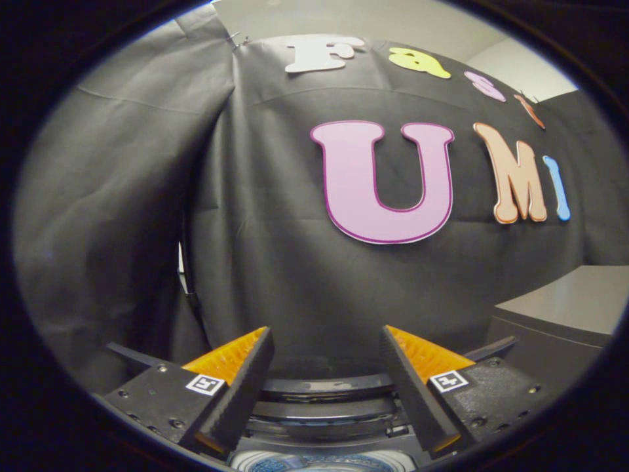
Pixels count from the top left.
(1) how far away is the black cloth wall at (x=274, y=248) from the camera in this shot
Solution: It's 358 millimetres away.
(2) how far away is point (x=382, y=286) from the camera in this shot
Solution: It's 340 millimetres away.
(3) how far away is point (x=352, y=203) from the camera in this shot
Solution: It's 347 millimetres away.
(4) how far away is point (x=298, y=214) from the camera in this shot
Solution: It's 358 millimetres away.
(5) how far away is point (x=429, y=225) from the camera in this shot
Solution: It's 332 millimetres away.
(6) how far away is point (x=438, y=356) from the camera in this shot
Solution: It's 82 millimetres away.
